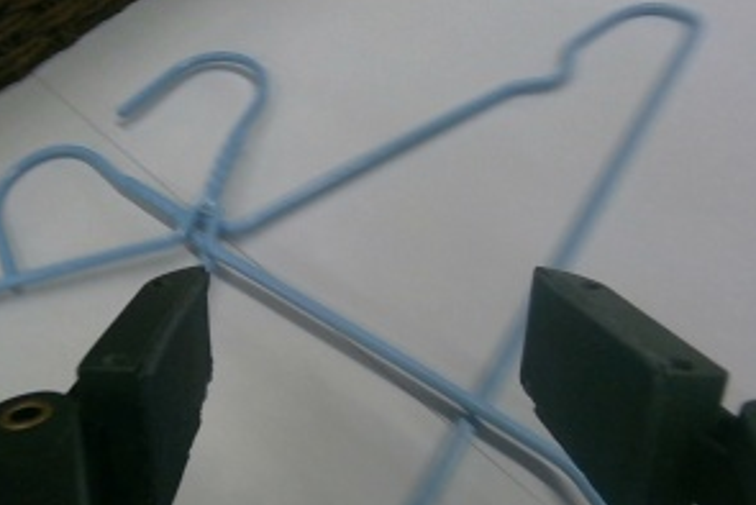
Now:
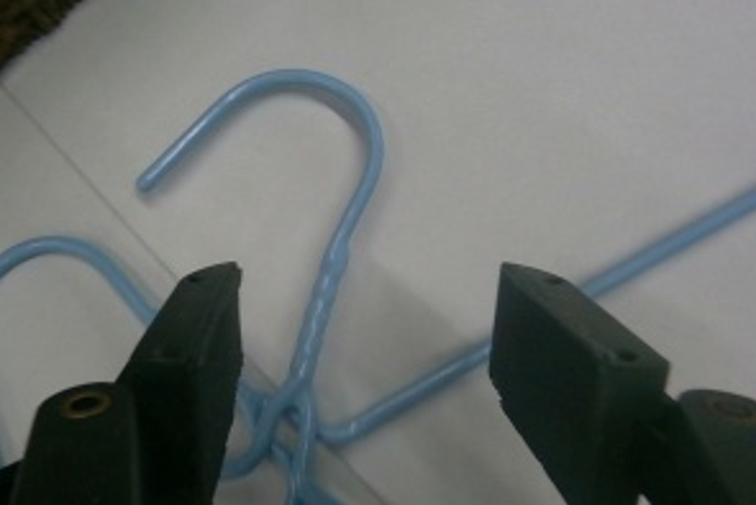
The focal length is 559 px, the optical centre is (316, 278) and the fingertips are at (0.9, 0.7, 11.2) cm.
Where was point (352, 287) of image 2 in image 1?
[248, 159]
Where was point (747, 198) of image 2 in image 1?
[485, 99]
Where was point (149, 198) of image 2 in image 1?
[124, 124]
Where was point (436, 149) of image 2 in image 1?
[304, 90]
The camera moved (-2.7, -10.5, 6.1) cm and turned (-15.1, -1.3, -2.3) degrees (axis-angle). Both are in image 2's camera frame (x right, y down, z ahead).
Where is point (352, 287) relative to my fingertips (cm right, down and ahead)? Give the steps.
Same point in image 1: (248, 159)
Lens distortion: small
Corrected for the turn = (248, 159) rotated by (15.1, 1.3, 2.3) degrees = (263, -10)
Disparity in y = -10 - 287 = -297 px
Pixels from centre = -10 - 278 = -288 px
Depth = (focal length * move down - pixels from centre * move ahead) / disparity = (559 * (-10.5) - (-288) * 6.1) / (-297) = (-5869.5 - (-1756.8)) / (-297) = -4112.7 / (-297) = 13.8 cm
Right of the camera = (x - centre x) * depth / focal length = (352 - 316) * 13.8 / 559 = 0.9 cm
Down from the camera = (y - centre y) * depth / focal length = (287 - 278) * 13.8 / 559 = 0.2 cm
From the fingertips = (right, down, depth) - fingertips = (0.9, 0.2, 13.8) - (0.9, 0.7, 11.2) = (0.0, -0.5, 2.6) cm
If I closed now, would that point be between the fingertips? no
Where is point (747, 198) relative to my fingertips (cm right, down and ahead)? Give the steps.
Same point in image 1: (485, 99)
Lens distortion: small
Corrected for the turn = (485, 99) rotated by (15.1, 1.3, 2.3) degrees = (534, -77)
Disparity in y = -77 - 198 = -275 px
Pixels from centre = -77 - 278 = -355 px
Depth = (focal length * move down - pixels from centre * move ahead) / disparity = (559 * (-10.5) - (-355) * 6.1) / (-275) = (-5869.5 - (-2165.5)) / (-275) = -3704 / (-275) = 13.5 cm
Right of the camera = (x - centre x) * depth / focal length = (747 - 316) * 13.5 / 559 = 10.4 cm
Down from the camera = (y - centre y) * depth / focal length = (198 - 278) * 13.5 / 559 = -1.9 cm
From the fingertips = (right, down, depth) - fingertips = (10.4, -1.9, 13.5) - (0.9, 0.7, 11.2) = (9.5, -2.6, 2.3) cm
If I closed now, would that point be between the fingertips? no
